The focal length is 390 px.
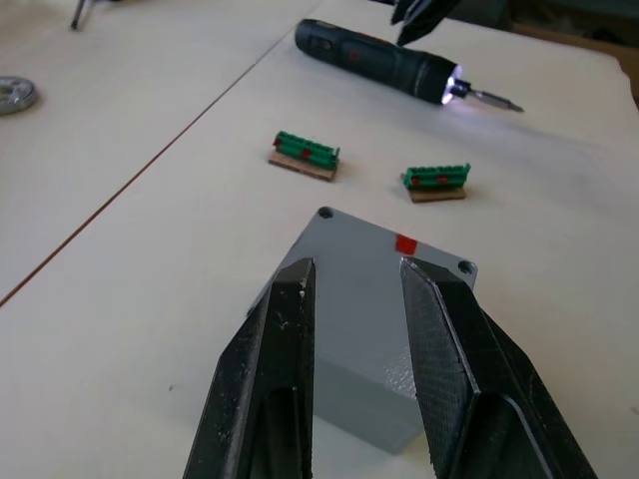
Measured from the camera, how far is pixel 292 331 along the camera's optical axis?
0.065 metres

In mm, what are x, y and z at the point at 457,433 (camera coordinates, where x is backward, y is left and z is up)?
(-62, -22, -31)

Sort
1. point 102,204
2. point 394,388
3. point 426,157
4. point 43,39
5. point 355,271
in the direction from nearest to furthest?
point 394,388, point 355,271, point 102,204, point 426,157, point 43,39

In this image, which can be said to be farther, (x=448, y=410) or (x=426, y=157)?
(x=426, y=157)

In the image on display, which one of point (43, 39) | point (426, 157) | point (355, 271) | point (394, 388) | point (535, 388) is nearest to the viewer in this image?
point (535, 388)

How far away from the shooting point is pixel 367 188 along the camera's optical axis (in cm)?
28.4

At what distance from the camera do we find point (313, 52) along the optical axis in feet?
1.329

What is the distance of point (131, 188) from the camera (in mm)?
259

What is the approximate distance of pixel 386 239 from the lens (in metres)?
0.176

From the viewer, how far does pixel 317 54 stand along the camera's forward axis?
1.321 feet

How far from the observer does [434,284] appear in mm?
75

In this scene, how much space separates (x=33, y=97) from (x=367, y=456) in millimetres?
351

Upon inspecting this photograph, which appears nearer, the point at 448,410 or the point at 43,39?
the point at 448,410

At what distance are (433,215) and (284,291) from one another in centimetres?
21.9

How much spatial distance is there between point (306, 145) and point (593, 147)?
0.900ft

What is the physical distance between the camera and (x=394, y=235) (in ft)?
0.586

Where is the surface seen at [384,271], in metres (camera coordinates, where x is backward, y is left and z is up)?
(-0.165, -0.028, -0.014)

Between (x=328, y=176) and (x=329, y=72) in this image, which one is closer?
(x=328, y=176)

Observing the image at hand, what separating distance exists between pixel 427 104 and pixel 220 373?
0.370 meters

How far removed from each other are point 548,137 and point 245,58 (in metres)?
0.306

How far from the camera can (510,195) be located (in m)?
0.296

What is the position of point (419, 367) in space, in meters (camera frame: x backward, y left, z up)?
(-0.082, -0.021, -0.027)

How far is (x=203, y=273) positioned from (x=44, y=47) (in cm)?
31.3
